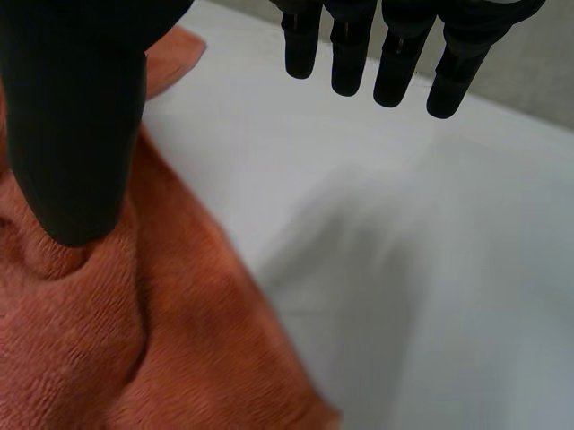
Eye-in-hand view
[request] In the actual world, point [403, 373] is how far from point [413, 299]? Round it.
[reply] Looks like 5 cm.
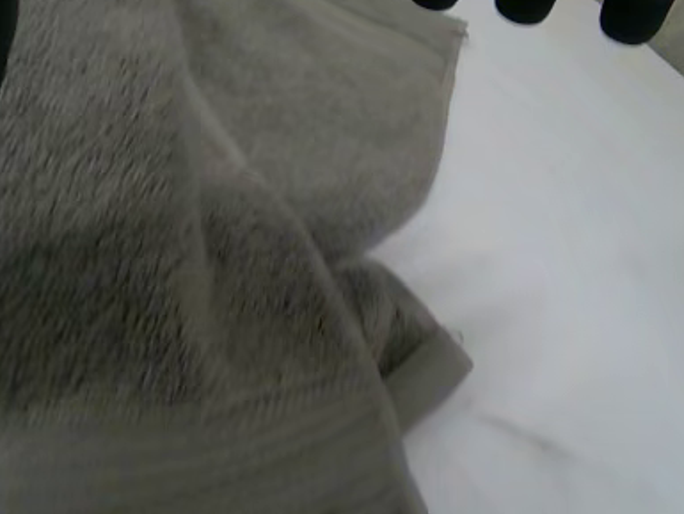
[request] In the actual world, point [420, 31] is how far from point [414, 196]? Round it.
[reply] Looks like 17 cm.
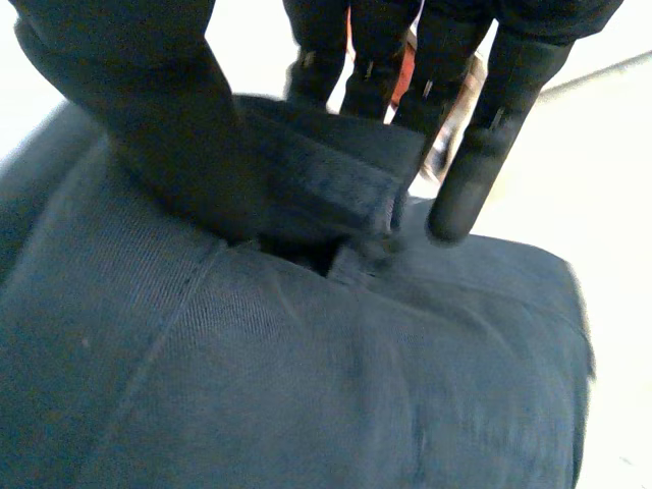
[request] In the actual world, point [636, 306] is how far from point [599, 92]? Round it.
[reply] Looks like 42 cm.
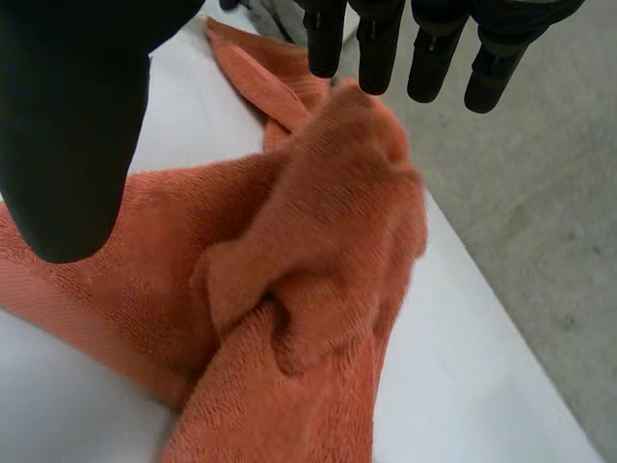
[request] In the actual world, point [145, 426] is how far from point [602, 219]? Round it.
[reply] Looks like 69 cm.
